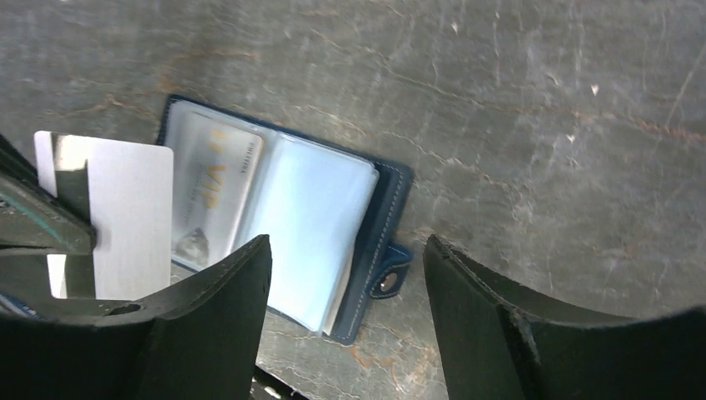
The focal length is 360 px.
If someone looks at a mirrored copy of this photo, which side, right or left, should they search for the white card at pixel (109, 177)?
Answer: right
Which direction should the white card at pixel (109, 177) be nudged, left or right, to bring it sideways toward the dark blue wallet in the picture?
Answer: right
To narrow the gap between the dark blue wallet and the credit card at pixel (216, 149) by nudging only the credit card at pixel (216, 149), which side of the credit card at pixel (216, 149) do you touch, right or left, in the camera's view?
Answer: left
